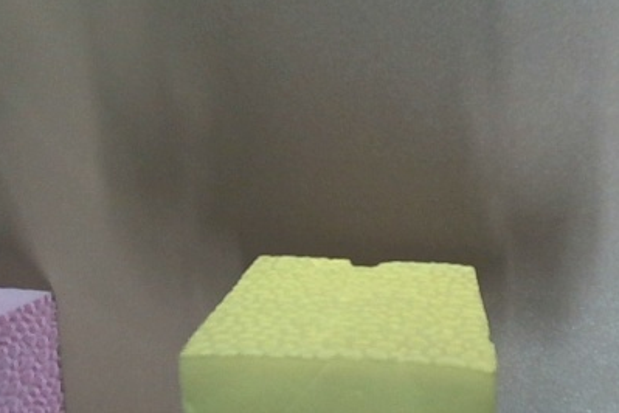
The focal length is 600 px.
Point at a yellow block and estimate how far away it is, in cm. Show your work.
Location: (338, 379)
Edge pixels: (185, 410), (494, 410)
Size in pixels = 494 − 185 = 309 px
Real size ≈ 5.8 cm
Depth = focal length × real size / size in pixels = 600 × 5.8 / 309 = 11.3 cm
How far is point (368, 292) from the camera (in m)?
0.140
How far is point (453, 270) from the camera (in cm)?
15.6
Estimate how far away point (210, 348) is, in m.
0.113
